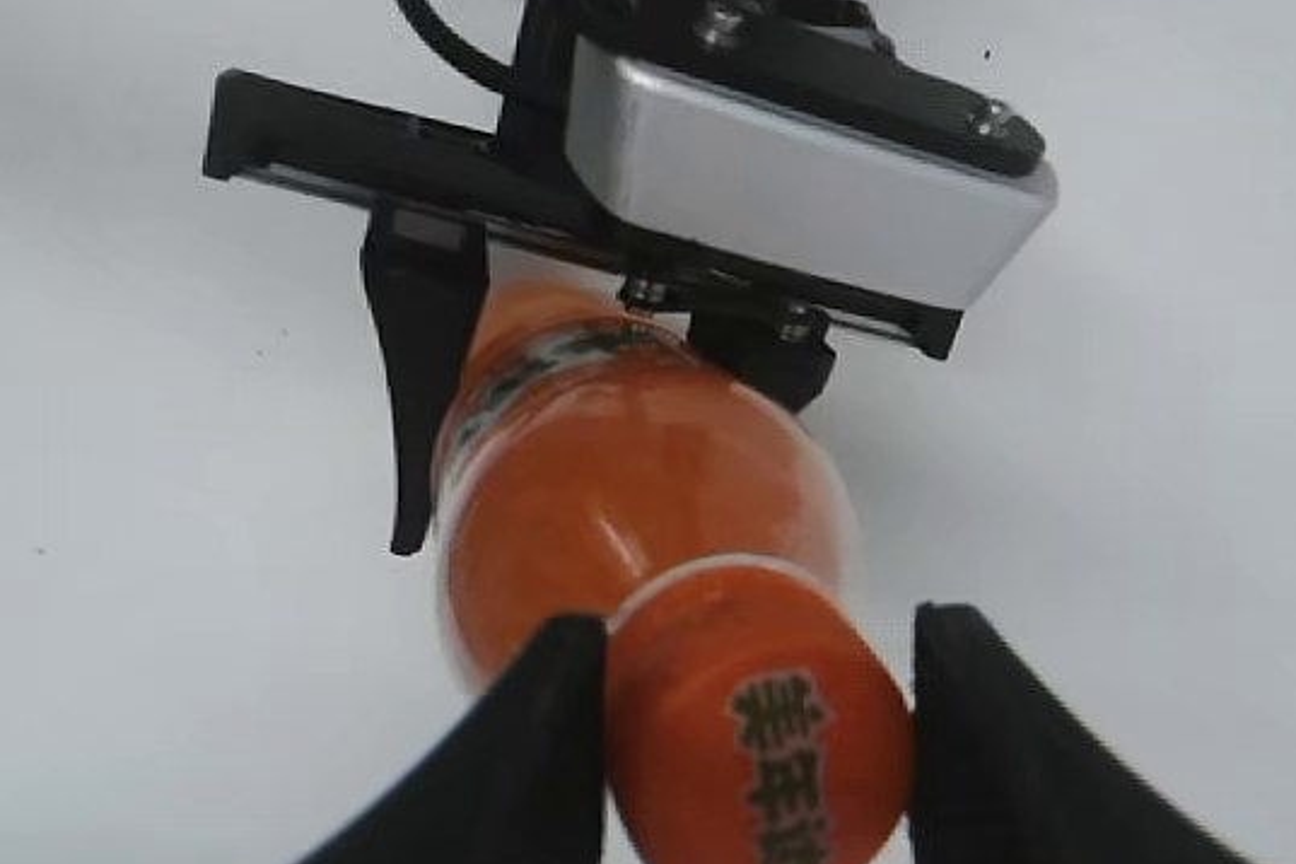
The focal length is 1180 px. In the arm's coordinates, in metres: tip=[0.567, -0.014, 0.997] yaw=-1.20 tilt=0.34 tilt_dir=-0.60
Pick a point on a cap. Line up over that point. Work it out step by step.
Cap: at (761, 778)
Where the gripper would land: (766, 708)
Offset right in the picture: about -0.004 m
Offset up in the picture: about -0.003 m
Picture right, in the arm's axes = (cos(yaw), sin(yaw)) = (cos(-1.20), sin(-1.20)) = (0.362, -0.932)
Picture up, in the arm's axes = (-sin(yaw), cos(yaw)) = (0.932, 0.362)
Move = offset right * picture right + offset up * picture up = -0.004 * (0.362, -0.932) + (-0.003) * (0.932, 0.362) = (-0.004, 0.003) m
Goal = tip + move = (0.567, -0.014) + (-0.004, 0.003) = (0.563, -0.011) m
Distance to move = sqrt((-0.004)^2 + 0.003^2) = 0.005 m
Already lined up (within 0.02 m)? 0.005 < 0.02, so yes
